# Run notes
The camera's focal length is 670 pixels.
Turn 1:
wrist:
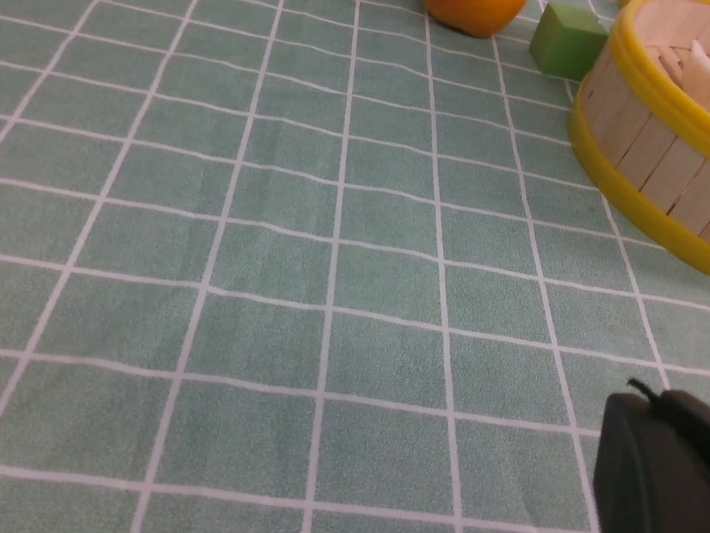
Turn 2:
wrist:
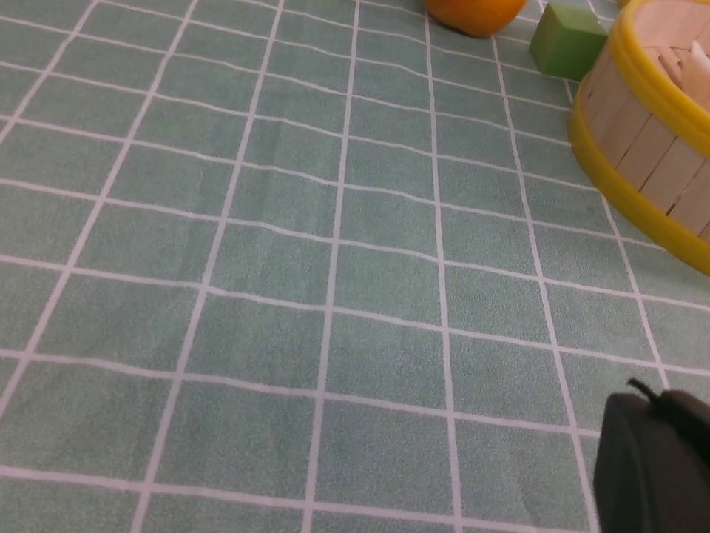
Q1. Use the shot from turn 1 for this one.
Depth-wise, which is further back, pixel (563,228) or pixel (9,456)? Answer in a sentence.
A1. Of the two, pixel (563,228) and pixel (9,456), the farther is pixel (563,228).

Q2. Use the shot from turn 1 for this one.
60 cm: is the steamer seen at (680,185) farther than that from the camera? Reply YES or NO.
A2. NO

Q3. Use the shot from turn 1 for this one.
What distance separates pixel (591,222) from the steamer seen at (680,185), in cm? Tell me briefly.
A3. Straight-line distance, pixel (591,222) to the steamer seen at (680,185): 4.4 cm.

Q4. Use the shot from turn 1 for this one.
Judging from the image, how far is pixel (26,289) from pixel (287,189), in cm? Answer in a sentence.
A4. The actual distance between pixel (26,289) and pixel (287,189) is close to 11.4 cm.

